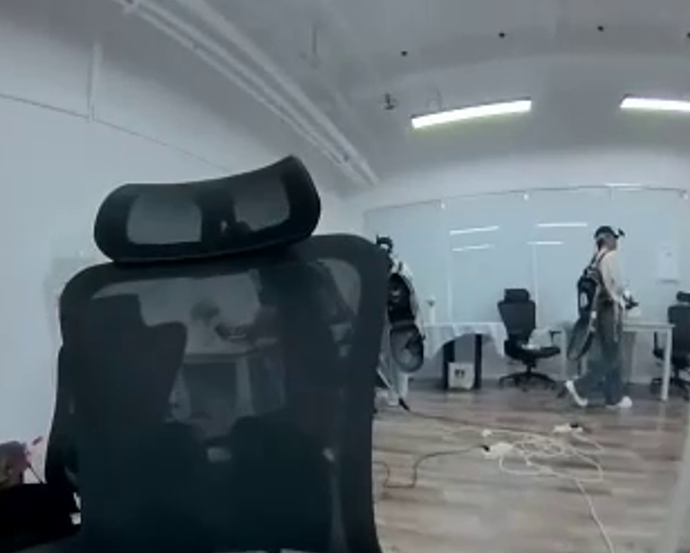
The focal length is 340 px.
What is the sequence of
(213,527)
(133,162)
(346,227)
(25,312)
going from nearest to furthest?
1. (213,527)
2. (25,312)
3. (133,162)
4. (346,227)

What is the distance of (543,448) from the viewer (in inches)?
65.05

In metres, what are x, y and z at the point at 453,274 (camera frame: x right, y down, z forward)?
(1.096, -0.047, 3.534)

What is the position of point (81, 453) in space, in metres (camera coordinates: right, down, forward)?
(-0.370, 0.231, 0.337)

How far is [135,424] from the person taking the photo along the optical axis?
0.372 m

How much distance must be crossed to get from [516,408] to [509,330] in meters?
0.912

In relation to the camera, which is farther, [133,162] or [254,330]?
[133,162]

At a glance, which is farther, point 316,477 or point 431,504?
point 431,504

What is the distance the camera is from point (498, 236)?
136.46 inches

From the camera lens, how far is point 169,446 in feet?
1.202

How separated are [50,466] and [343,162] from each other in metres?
3.433

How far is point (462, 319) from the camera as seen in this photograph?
3.413 m

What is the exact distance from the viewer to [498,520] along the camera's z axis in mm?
1051

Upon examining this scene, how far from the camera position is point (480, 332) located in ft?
9.986

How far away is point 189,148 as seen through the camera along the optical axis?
6.829ft

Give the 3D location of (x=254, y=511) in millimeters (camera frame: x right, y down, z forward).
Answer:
(-108, 295, 347)

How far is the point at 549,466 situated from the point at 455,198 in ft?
9.122

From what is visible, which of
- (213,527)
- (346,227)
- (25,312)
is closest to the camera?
(213,527)

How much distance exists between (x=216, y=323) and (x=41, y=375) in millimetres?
1218

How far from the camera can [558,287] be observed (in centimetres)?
318.8

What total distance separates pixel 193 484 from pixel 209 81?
2754mm

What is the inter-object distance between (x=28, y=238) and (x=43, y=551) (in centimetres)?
127.1

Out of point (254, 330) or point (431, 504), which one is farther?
point (431, 504)
